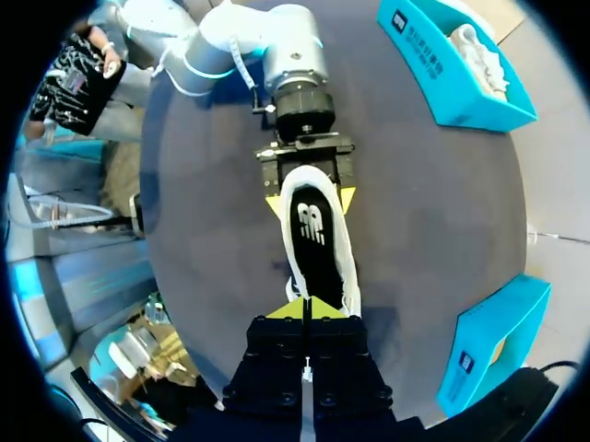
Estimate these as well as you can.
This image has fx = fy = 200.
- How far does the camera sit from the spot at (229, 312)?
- 0.317 m.
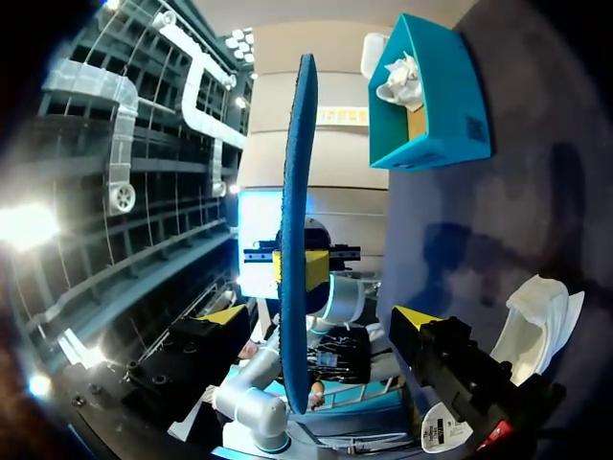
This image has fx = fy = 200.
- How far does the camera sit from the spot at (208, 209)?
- 5.268 m.
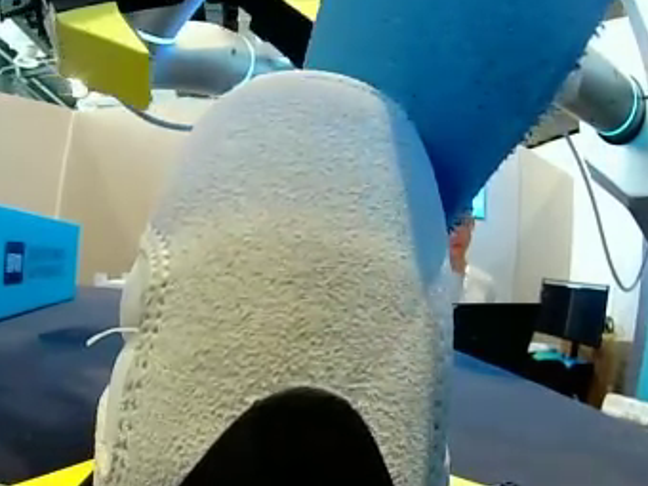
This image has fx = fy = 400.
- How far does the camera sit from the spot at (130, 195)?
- 2.361 m.
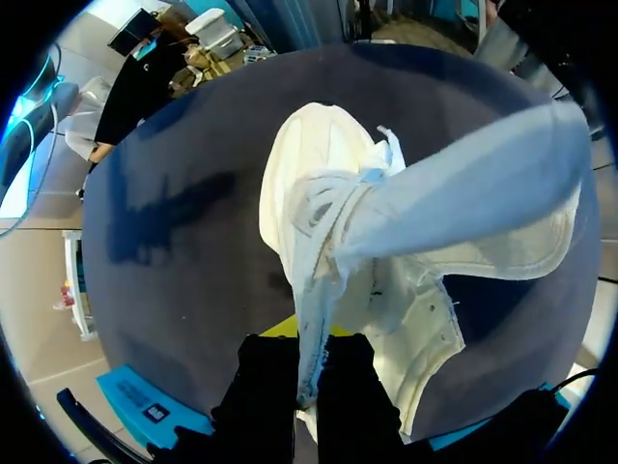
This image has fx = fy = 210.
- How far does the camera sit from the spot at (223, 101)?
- 0.241 m.
